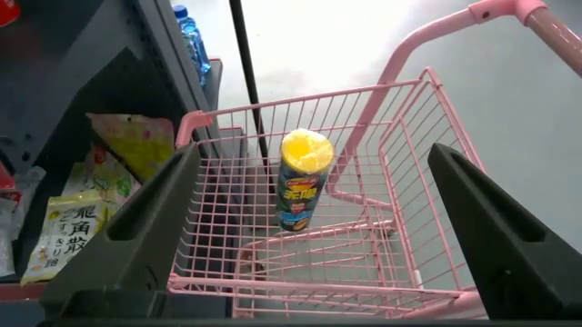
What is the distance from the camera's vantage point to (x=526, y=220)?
8.1 centimetres

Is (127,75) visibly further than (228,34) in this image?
No

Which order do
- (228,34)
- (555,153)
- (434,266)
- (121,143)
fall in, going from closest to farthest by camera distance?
(121,143), (434,266), (555,153), (228,34)

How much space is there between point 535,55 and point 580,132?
608mm

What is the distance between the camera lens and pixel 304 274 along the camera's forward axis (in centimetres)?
98.6

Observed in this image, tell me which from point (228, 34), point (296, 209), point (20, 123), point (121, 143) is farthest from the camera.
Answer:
point (228, 34)

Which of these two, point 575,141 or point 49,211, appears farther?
point 575,141

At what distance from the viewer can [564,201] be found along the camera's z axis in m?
1.208

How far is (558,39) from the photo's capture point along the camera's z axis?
363 mm

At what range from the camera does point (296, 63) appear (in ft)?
5.928

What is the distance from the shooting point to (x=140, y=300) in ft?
0.204

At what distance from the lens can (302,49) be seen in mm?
1883

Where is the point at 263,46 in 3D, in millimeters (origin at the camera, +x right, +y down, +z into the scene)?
(-157, -754, 1924)

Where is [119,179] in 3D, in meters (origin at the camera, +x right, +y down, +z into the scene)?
(-0.279, 0.026, 0.497)

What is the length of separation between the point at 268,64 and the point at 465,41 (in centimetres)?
125.6

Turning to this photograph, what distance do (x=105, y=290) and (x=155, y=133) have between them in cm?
55.2

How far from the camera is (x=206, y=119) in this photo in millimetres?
538

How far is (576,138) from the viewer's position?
4.566 ft

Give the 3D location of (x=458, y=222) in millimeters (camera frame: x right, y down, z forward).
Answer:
(58, 20, 100)

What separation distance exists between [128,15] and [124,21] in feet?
0.061

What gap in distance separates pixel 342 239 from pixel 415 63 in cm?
128.1

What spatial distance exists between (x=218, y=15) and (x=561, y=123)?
211.3 cm

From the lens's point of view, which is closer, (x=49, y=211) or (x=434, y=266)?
(x=49, y=211)
